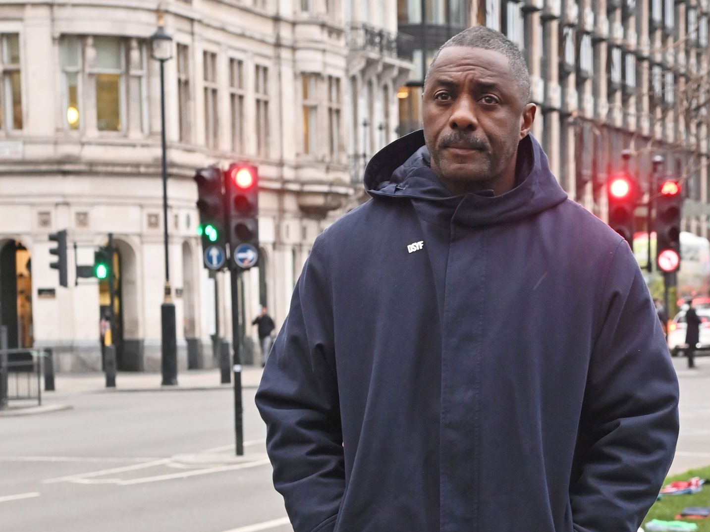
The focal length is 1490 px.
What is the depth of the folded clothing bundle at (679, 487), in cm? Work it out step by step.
Endpoints: (659, 493), (703, 482)
Physical size ≈ 37.7 cm
Size in the image = sqrt((703 - 659)^2 + (493 - 482)^2) = 45 px
Depth = focal length * physical size / size in the image = 1490 * 37.7 / 45 = 1248.3 cm
